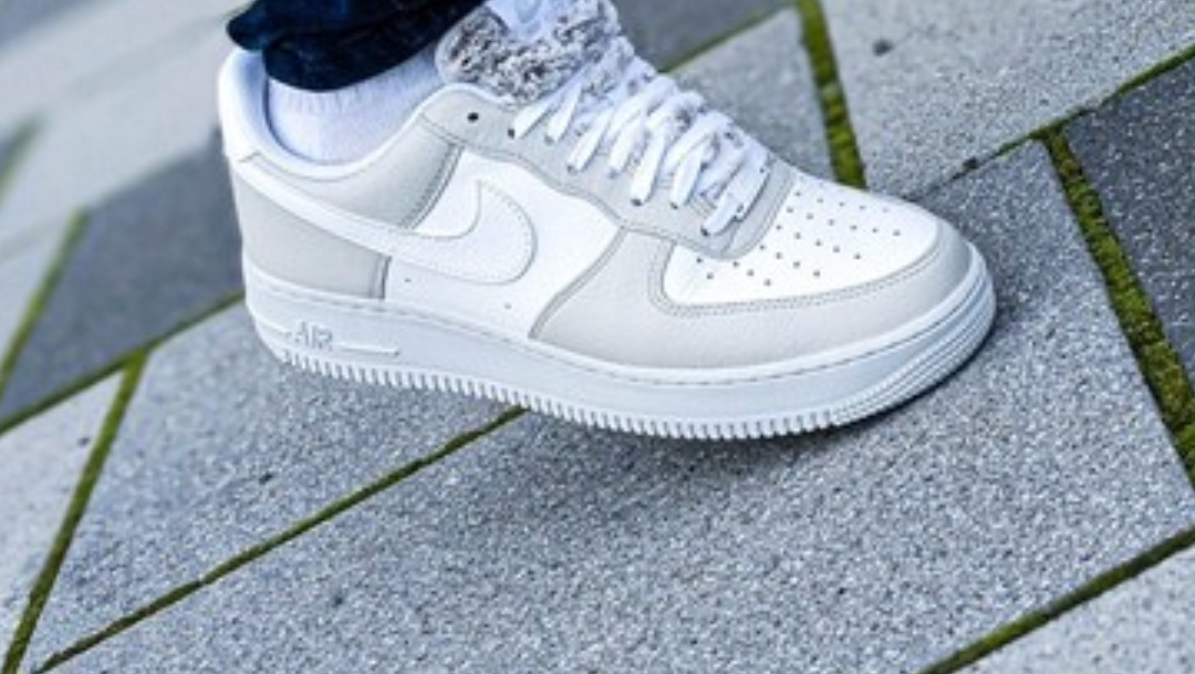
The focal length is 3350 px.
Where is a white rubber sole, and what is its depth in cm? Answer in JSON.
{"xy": [619, 390], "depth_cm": 125.6}
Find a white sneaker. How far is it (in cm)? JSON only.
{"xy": [592, 247], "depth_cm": 125.6}
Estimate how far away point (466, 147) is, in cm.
125.1
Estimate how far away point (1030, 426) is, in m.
1.196
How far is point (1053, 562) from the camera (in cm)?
112.8
